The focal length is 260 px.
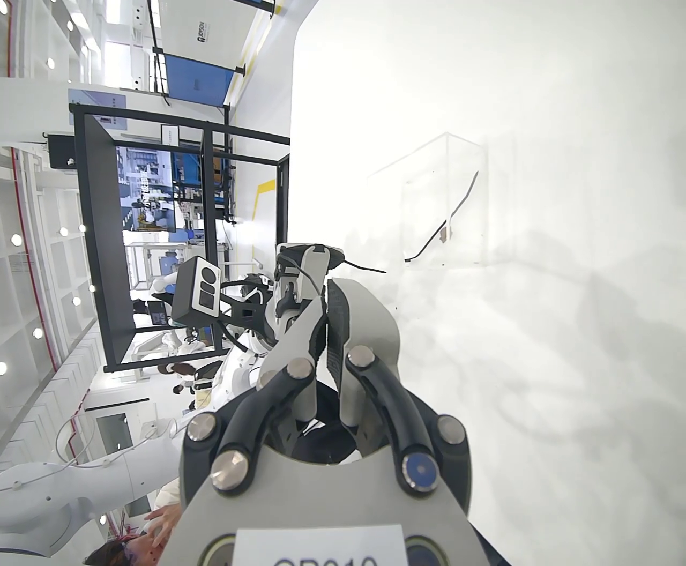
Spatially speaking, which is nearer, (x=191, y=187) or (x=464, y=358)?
(x=464, y=358)

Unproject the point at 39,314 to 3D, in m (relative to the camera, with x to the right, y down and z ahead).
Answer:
(-3.669, 0.400, 3.095)

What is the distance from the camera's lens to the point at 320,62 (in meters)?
0.420

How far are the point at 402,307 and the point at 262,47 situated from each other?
12.559ft

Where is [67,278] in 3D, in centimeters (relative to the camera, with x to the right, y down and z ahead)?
(-371.8, -5.6, 353.5)

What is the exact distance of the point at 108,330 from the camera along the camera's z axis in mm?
720

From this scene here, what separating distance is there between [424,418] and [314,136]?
48.8 centimetres

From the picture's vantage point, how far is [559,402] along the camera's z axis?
15.7 centimetres

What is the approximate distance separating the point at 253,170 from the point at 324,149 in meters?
3.572

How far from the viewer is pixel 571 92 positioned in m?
0.137

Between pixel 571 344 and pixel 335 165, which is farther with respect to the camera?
pixel 335 165

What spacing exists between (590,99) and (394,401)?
0.199 metres

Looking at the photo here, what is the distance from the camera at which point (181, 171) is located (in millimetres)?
3427

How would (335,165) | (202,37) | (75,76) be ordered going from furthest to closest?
(75,76) > (202,37) > (335,165)

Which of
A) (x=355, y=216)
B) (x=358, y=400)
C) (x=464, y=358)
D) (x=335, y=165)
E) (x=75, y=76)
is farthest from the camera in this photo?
(x=75, y=76)

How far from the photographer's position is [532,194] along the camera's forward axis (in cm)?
16.3

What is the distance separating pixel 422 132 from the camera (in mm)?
242

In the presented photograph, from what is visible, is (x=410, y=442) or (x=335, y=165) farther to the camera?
(x=335, y=165)

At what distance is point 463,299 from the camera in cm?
21.5

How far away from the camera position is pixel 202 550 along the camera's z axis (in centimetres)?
4.6

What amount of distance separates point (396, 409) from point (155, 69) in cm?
496.3

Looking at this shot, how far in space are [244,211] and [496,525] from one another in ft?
13.971

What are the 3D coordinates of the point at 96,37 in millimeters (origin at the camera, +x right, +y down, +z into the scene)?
(-3245, -3419, 3166)
